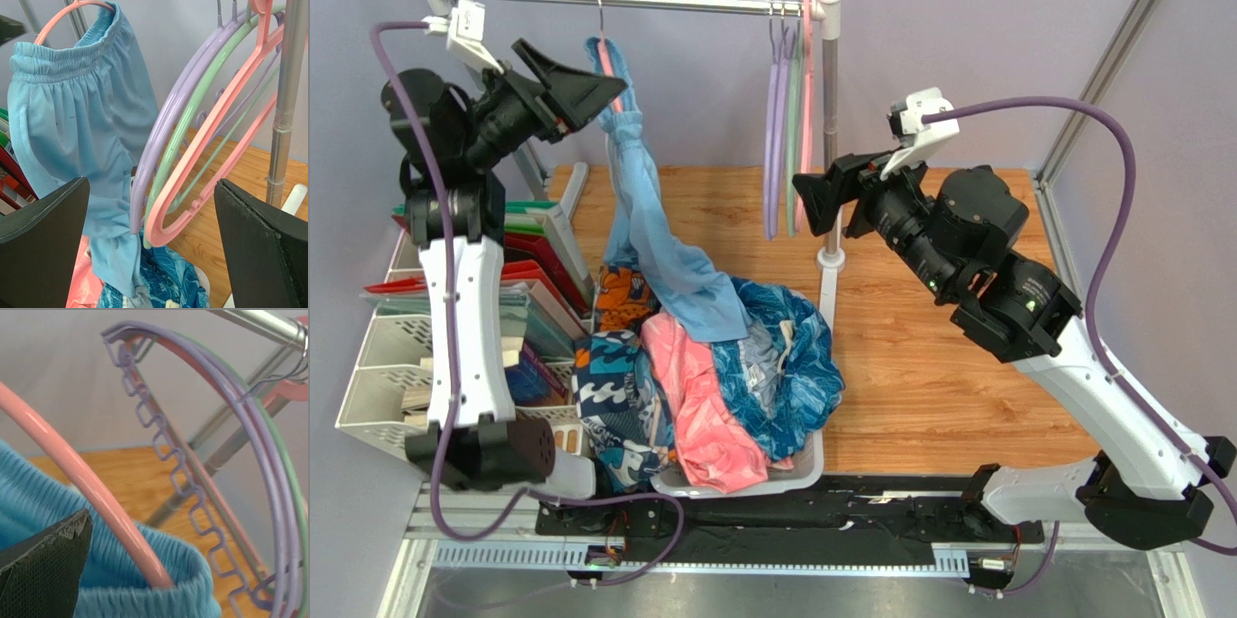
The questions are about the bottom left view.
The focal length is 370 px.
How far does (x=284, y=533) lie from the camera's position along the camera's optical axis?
1.119 ft

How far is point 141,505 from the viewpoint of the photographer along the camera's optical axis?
87.2cm

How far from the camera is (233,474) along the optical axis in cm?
108.7

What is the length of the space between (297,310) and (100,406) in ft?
1.648

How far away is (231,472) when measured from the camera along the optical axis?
1090 millimetres

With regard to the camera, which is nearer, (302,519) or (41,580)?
(41,580)

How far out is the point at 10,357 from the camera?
0.553 metres

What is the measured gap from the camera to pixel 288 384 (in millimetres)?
358

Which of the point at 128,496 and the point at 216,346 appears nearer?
the point at 216,346

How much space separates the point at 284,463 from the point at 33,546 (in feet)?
0.953

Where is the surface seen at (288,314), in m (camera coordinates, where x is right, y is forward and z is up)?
(0.311, 0.828, 0.344)

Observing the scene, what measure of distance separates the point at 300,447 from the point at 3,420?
688 mm

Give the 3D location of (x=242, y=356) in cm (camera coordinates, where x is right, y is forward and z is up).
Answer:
(21.3, 87.5, 25.7)

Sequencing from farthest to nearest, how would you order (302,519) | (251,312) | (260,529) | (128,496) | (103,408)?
(260,529), (128,496), (103,408), (302,519), (251,312)

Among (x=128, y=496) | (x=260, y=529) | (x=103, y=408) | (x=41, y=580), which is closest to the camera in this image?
(x=41, y=580)

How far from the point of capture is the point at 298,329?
1.015ft

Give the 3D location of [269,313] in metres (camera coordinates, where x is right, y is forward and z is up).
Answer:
(0.090, 0.282, 0.117)

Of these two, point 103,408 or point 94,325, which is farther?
point 103,408

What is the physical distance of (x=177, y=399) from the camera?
2.936 feet

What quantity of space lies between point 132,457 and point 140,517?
0.588ft

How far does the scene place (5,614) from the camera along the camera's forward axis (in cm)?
9.0

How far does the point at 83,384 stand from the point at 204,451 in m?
0.555

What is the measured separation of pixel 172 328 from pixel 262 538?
644 mm
